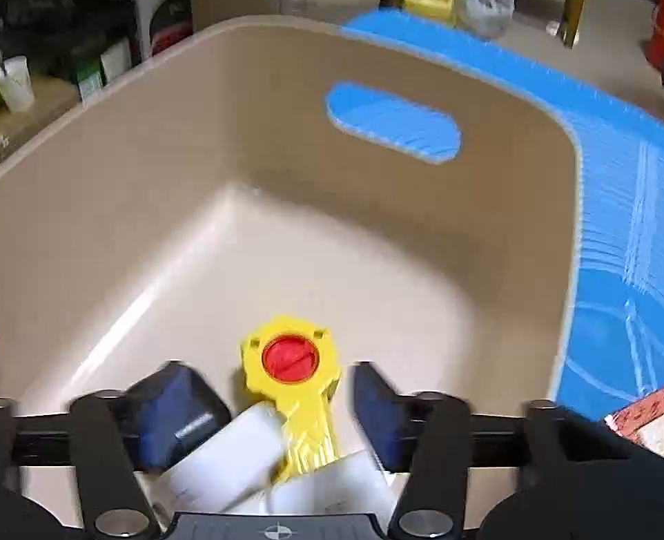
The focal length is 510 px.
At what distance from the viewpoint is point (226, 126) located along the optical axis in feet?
0.951

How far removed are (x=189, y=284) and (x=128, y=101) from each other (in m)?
0.110

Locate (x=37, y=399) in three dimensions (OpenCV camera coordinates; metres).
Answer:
(-0.141, 0.064, 0.215)

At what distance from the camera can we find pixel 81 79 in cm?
85.4

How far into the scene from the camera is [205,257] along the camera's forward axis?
0.967 ft

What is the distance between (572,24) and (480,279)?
5.759 ft

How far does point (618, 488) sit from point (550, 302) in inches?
4.56

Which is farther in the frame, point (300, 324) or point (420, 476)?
point (300, 324)

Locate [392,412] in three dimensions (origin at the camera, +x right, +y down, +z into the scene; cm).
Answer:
(1.2, 2.8, 10.0)

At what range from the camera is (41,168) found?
0.180 m

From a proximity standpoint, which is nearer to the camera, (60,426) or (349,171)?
(60,426)

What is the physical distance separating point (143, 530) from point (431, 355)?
0.740 feet

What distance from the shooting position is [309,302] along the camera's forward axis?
284mm

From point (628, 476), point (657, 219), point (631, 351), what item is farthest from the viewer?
point (657, 219)

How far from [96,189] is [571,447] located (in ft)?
0.700

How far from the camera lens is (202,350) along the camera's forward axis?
256 millimetres

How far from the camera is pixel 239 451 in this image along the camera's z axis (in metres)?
0.192

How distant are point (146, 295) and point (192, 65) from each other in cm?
12.6

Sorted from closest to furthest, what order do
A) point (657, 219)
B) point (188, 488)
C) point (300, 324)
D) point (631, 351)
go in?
point (188, 488), point (300, 324), point (631, 351), point (657, 219)

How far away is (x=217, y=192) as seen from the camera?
1.027 ft

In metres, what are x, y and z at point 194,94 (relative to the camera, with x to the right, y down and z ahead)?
(-0.071, -0.093, 0.253)

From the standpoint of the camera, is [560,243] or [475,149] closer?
[560,243]

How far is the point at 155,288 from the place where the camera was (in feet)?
0.898
